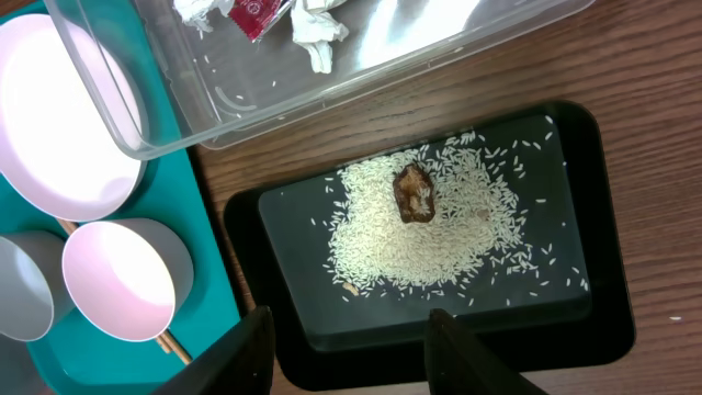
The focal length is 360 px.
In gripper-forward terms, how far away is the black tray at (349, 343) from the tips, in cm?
~17.6 cm

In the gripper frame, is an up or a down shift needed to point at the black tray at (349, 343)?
down

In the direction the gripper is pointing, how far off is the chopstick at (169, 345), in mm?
~210 mm

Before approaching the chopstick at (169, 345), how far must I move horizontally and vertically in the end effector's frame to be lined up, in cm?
left 19.6 cm, down 23.7 cm

